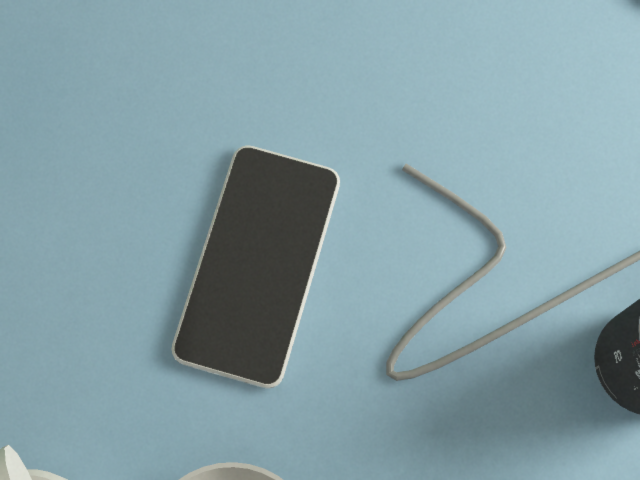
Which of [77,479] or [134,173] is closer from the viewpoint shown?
[77,479]

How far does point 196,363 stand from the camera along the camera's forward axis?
0.776m

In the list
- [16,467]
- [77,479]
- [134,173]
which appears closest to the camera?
[16,467]

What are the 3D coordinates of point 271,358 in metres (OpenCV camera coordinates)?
(-0.032, 0.079, 0.779)

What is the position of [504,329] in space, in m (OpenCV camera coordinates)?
(0.125, 0.060, 0.792)

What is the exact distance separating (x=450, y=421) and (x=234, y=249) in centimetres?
18.5

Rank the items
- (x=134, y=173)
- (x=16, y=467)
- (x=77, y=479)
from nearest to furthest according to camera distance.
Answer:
(x=16, y=467)
(x=77, y=479)
(x=134, y=173)

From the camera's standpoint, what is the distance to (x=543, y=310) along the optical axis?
2.614 feet

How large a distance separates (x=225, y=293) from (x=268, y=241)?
0.152 ft

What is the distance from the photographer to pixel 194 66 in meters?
0.841

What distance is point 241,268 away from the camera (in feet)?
2.606

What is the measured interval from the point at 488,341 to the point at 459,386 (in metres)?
0.036

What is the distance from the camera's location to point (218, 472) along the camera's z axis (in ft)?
2.442

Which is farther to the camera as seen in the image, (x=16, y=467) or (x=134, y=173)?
(x=134, y=173)

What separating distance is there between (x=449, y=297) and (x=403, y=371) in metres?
0.060

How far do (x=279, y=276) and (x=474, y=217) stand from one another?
14.2 centimetres

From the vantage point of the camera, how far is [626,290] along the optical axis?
808 millimetres

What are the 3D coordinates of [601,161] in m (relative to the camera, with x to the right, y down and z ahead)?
(0.200, -0.056, 0.832)

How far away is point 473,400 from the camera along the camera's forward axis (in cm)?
78.4

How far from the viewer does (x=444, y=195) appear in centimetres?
81.7

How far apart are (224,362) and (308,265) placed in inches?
3.42

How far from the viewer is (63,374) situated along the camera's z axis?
30.69 inches

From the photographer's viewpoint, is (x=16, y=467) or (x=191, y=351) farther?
(x=191, y=351)
